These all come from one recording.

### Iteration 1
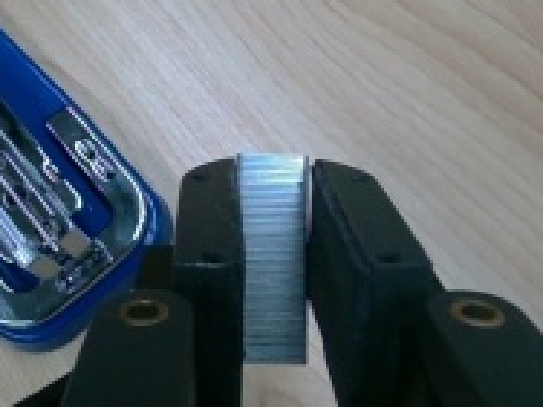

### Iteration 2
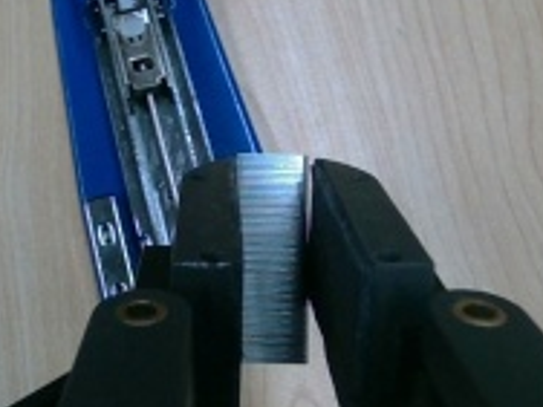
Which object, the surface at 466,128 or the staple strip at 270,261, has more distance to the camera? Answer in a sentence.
It would be the surface at 466,128.
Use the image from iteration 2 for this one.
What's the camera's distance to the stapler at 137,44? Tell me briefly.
Estimated at 173 millimeters.
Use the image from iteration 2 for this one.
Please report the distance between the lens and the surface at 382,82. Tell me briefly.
About 209 millimeters.
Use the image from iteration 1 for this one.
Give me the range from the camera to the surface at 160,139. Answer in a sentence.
It's 189 millimeters away.
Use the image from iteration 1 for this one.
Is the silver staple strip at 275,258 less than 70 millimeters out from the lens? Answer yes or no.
No
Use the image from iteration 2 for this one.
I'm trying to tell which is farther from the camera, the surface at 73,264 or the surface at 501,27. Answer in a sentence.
That would be the surface at 501,27.
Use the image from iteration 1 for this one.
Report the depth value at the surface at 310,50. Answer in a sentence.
The depth is 199 millimeters.
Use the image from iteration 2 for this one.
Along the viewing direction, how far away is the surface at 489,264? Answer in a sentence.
I'd estimate 197 millimeters.
